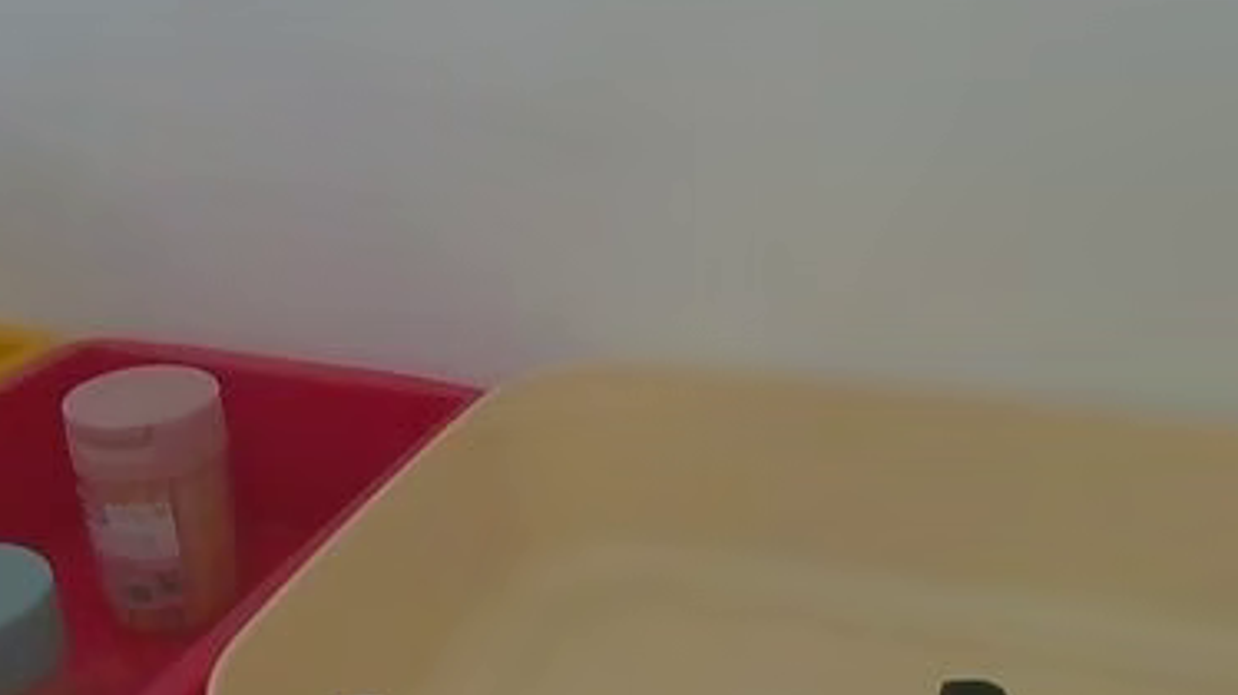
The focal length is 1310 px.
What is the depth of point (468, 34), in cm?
44.2
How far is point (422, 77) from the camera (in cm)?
45.3
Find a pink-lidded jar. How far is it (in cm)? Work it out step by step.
Position in the image: (147, 425)
Endpoints: (136, 367), (176, 629)
Apparent span = sqrt((176 - 136)^2 + (629 - 367)^2) = 265 px
Real span: about 8.8 cm
Depth = focal length * real span / apparent span = 1310 * 8.8 / 265 = 43.5 cm
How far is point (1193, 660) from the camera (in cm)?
40.8
